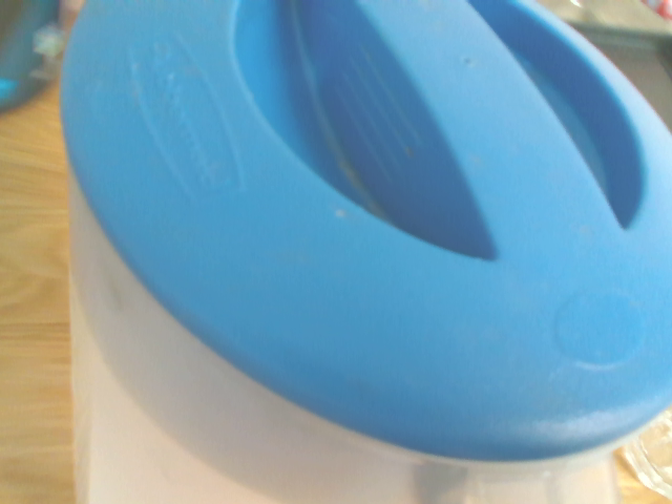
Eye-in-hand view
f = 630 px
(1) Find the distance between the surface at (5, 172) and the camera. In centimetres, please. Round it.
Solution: I'd estimate 36 centimetres.
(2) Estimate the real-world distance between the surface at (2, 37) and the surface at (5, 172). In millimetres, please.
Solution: About 76 millimetres apart.
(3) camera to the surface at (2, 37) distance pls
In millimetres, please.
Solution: 360 millimetres.
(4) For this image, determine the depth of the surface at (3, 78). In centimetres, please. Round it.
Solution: 37 centimetres or so.
